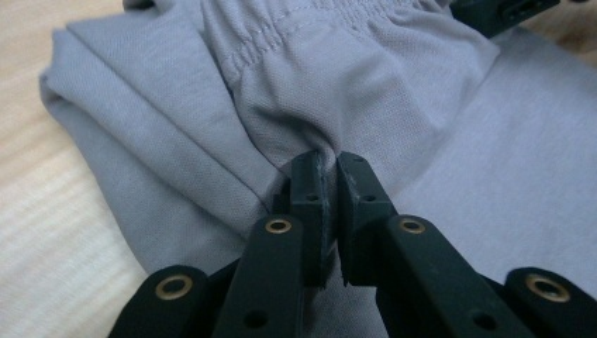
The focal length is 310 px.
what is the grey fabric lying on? a light wooden surface
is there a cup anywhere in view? no, there's no cup
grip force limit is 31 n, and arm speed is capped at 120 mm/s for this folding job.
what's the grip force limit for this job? the grip force limit is 31 n.
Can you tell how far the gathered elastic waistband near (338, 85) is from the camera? 100mm
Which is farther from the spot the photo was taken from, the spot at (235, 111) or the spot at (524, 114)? the spot at (524, 114)
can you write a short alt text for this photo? a black robot gripper pinching a piece of grey fabric with a gathered elastic band.
